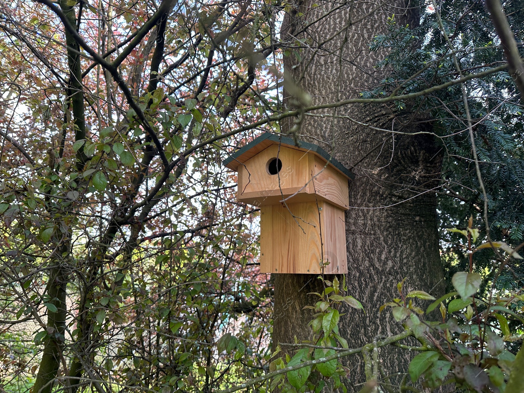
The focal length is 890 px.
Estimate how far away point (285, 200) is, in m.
1.81
